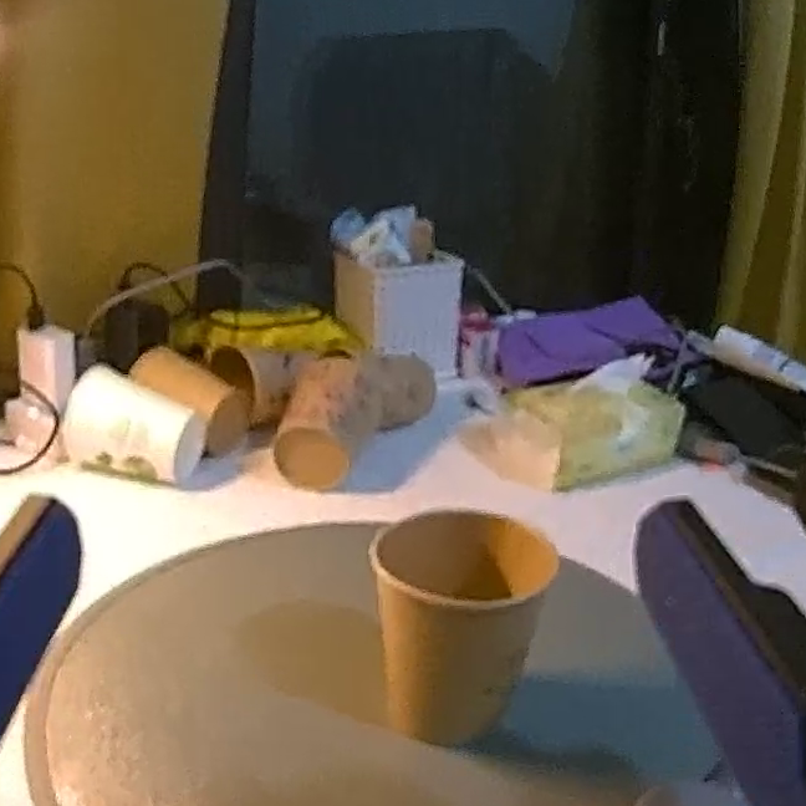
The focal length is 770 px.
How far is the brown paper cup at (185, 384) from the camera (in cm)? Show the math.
Real size: about 9.9 cm
Edges: (150, 350), (243, 442)
Size in the image = sqrt((243 - 150)^2 + (442 - 350)^2) = 131 px
Distance from the camera = focal length * real size / size in the image = 770 * 9.9 / 131 = 58.2 cm
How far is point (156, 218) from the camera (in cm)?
62.3
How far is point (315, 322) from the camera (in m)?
0.68
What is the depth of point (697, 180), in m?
1.17
